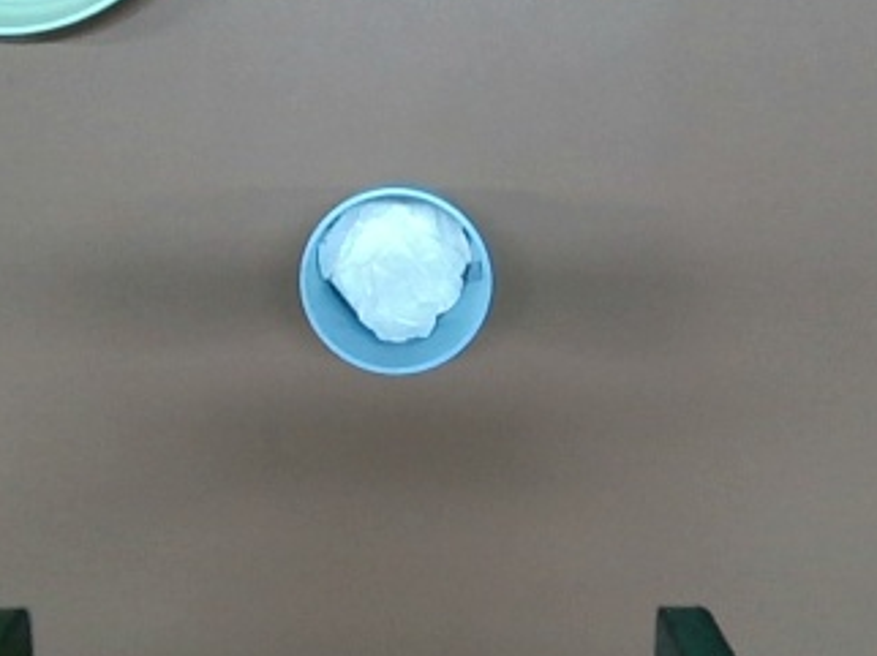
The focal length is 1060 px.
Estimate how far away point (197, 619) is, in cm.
57.6
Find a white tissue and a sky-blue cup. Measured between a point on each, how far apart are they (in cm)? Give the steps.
White tissue: at (396, 259), depth: about 49.1 cm
Sky-blue cup: at (330, 314), depth: about 49.6 cm
Offset across the image: about 4.0 cm
Depth offset = 49.6 - 49.1 = 0.5 cm
Total distance = sqrt(offset across the image^2 + depth offset^2) = sqrt(4.0^2 + 0.5^2) = 4.0 cm
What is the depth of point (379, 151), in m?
0.535
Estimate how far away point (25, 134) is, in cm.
53.3
